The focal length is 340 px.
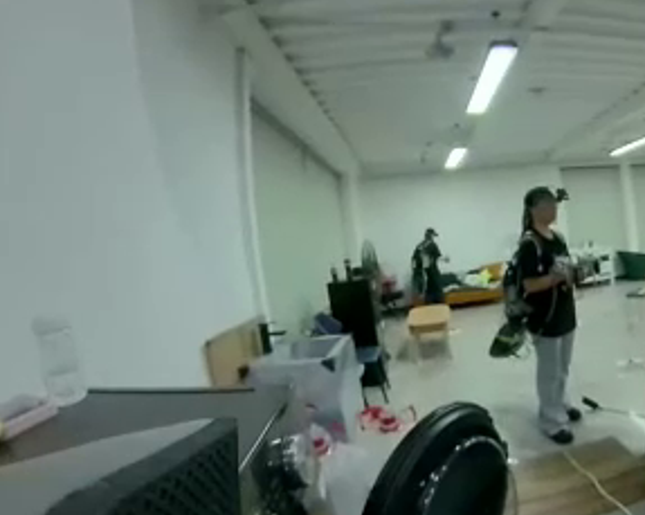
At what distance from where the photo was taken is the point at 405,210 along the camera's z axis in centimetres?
523.2

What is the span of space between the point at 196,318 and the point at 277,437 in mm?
1331

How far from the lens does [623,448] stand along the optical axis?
3.605 ft

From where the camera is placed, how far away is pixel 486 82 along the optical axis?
228.1 cm

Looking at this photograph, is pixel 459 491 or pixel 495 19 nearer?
pixel 459 491

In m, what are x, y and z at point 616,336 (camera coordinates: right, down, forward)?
(3.012, 0.884, 2.623)

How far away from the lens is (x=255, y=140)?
2781mm

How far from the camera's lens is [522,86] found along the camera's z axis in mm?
2863

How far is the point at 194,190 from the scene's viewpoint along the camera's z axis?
1702 millimetres

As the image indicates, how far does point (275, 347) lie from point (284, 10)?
212.5cm

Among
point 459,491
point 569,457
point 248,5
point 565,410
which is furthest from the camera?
point 248,5

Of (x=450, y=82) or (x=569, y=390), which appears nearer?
(x=569, y=390)

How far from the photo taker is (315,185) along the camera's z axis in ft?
14.220

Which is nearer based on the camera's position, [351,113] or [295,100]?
[295,100]

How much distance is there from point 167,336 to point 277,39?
2.139m

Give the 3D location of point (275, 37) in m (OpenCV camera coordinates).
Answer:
(-0.434, -1.589, 2.353)

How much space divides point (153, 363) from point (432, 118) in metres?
3.822

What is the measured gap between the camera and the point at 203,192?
1.782 m

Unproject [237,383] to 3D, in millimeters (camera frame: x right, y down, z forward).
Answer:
(-456, 632, 1769)

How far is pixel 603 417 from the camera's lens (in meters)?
1.495

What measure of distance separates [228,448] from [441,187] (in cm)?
539.5

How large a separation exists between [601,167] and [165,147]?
5.703 m

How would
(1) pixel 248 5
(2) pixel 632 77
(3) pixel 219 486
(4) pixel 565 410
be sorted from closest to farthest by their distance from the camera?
(3) pixel 219 486, (4) pixel 565 410, (1) pixel 248 5, (2) pixel 632 77
